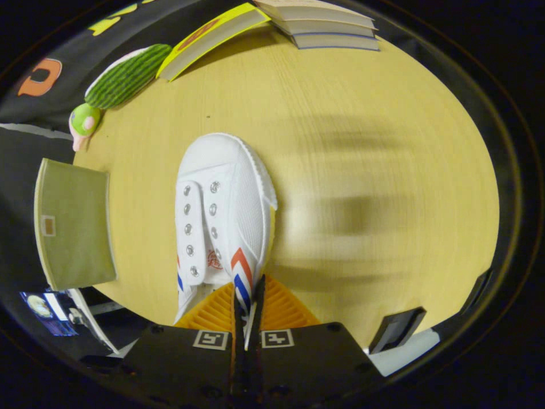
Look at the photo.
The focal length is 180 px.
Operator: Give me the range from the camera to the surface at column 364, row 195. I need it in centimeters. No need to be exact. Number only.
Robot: 17
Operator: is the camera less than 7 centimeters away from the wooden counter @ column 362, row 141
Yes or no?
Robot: No
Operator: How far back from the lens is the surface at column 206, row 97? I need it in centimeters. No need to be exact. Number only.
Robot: 22
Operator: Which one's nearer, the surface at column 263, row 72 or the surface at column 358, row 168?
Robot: surface at column 358, row 168
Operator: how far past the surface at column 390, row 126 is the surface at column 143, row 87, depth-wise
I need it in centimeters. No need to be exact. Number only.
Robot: 12
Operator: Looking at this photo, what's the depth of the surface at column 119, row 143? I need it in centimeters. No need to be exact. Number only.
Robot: 28
